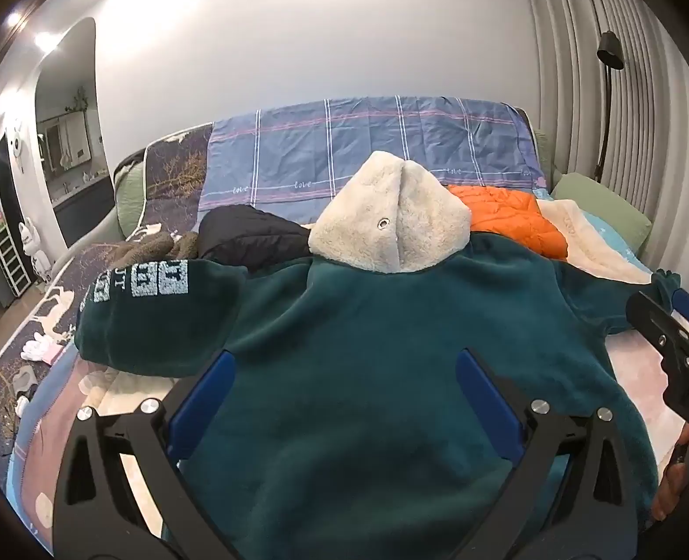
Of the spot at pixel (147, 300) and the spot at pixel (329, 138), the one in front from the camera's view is the spot at pixel (147, 300).
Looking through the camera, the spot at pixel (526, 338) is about 27.6 centimetres away.
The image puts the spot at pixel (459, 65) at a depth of 95.7 centimetres.
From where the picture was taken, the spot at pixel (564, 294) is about 30.8 centimetres away.
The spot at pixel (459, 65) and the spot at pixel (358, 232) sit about 130.7 centimetres from each other.
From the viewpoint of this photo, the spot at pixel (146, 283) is 31.9 centimetres away.
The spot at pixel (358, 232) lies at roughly 37.8 centimetres from the camera.
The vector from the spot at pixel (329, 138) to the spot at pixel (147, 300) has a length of 95.0 centimetres.
